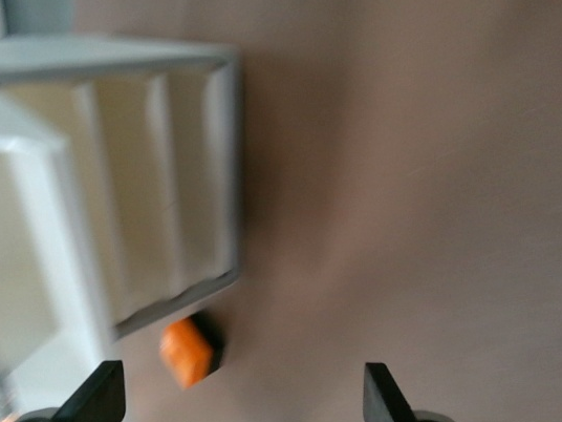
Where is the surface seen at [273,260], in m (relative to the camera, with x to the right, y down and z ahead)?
(-0.009, 0.057, 0.464)

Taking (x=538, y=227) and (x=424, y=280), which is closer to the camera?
(x=538, y=227)

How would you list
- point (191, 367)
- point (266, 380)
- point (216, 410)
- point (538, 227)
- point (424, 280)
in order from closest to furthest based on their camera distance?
point (538, 227)
point (424, 280)
point (266, 380)
point (191, 367)
point (216, 410)

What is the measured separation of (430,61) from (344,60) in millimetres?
73

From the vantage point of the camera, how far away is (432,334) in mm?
328

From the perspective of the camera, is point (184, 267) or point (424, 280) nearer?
point (424, 280)

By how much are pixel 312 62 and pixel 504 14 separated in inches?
5.93

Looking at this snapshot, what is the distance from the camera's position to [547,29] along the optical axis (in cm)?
22.8

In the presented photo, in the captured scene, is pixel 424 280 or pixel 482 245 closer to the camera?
pixel 482 245

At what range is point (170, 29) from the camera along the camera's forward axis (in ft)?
1.633

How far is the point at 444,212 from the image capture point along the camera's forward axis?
297mm

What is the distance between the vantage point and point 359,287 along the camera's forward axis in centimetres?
37.5

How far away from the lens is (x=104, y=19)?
2.045 feet

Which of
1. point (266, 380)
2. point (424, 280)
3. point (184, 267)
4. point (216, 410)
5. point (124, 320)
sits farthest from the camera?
point (216, 410)

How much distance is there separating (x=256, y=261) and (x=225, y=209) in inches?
2.88

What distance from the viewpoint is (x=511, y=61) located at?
244 millimetres

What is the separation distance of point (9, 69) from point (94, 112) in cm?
6.8

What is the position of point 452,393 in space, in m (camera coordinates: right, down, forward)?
(0.140, 0.149, 0.327)

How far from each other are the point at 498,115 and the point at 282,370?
0.385m

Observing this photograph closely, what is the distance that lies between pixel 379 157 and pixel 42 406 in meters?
0.373

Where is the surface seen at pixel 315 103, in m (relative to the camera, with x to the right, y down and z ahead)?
(0.029, -0.093, 0.360)

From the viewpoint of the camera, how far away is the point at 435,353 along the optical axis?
331 mm

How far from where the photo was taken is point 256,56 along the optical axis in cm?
40.0
